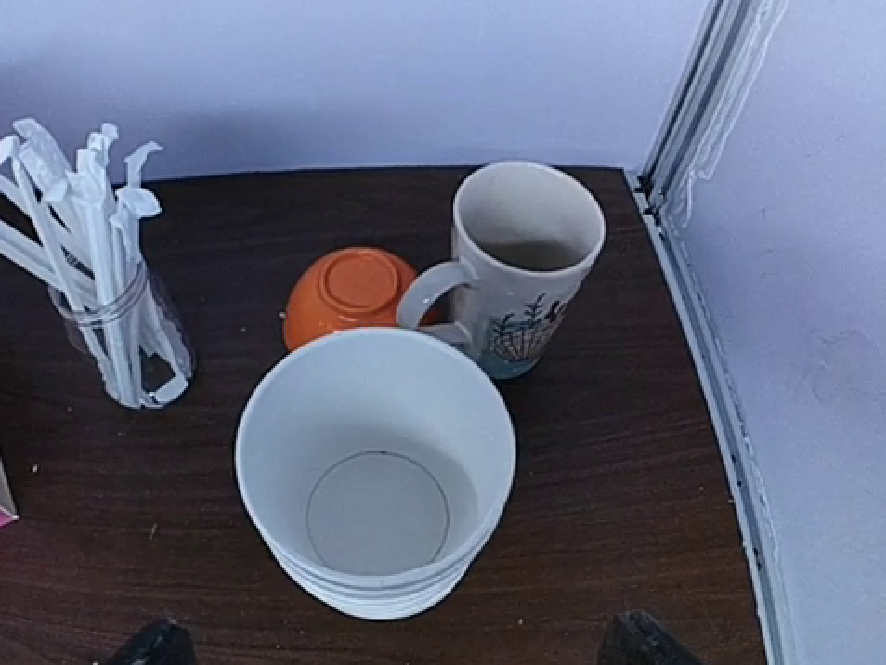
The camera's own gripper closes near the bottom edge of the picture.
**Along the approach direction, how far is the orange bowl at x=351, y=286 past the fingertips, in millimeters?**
347 millimeters

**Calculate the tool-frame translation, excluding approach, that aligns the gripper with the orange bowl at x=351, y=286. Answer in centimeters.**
left by 2.7 centimeters, down by 6.6 centimeters

